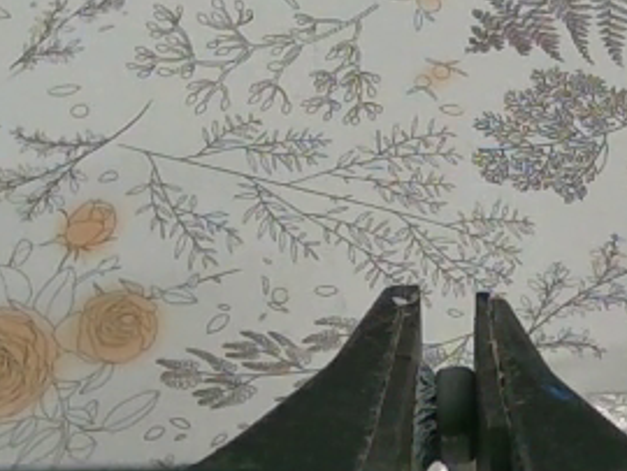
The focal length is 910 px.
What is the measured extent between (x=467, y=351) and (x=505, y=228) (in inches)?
1.98

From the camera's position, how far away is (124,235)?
34.4 cm

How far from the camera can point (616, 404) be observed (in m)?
0.315

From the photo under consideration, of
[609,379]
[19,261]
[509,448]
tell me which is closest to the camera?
[509,448]

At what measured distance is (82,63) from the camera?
14.57 inches

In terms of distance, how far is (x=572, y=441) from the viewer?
0.084 m

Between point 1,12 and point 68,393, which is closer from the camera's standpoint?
point 68,393

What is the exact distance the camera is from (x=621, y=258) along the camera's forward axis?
0.335 metres

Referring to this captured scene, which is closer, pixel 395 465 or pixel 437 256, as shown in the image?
pixel 395 465

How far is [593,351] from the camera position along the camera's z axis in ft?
1.059

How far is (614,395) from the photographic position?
0.317 metres

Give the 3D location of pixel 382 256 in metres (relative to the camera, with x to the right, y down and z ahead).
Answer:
(0.026, 0.008, 0.338)

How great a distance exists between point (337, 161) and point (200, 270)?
0.215 feet

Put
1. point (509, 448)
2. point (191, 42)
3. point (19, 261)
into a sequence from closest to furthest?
1. point (509, 448)
2. point (19, 261)
3. point (191, 42)

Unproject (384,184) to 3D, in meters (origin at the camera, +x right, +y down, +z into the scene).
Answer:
(0.028, -0.020, 0.348)

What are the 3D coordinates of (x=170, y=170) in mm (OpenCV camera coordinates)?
(-52, -25, 353)

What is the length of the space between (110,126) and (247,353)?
104 mm

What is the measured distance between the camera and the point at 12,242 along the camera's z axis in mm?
344

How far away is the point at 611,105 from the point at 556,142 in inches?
1.20

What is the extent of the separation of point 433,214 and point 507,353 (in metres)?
0.235

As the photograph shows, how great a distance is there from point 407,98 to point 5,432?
187mm

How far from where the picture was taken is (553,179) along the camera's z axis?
0.347 metres

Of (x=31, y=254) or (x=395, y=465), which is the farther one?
(x=31, y=254)
